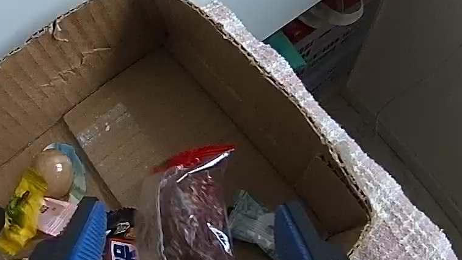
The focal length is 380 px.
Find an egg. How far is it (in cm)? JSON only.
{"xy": [54, 165], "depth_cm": 20.0}
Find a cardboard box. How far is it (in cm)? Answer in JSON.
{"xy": [135, 77], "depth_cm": 23.1}
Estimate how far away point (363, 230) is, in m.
0.124
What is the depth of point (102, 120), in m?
0.221
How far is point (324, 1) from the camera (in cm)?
52.8
